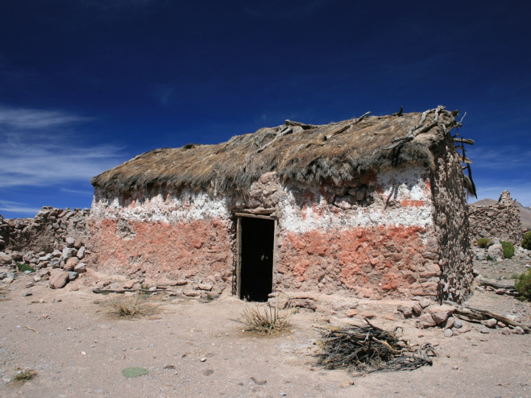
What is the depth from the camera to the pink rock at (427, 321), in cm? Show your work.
Edge pixels: (419, 323), (436, 323)
Actual span across the line of sight ≈ 24.7 cm
Span in the image = 436 − 419 = 17 px
Focal length ≈ 370 px
Distance = focal length × actual span / span in the image = 370 × 24.7 / 17 = 537.6 cm
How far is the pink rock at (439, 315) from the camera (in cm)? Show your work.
Edge pixels: (428, 311), (453, 311)
Actual span across the line of sight ≈ 35.6 cm
Span in the image = 453 − 428 = 25 px
Distance = focal length × actual span / span in the image = 370 × 35.6 / 25 = 526.9 cm
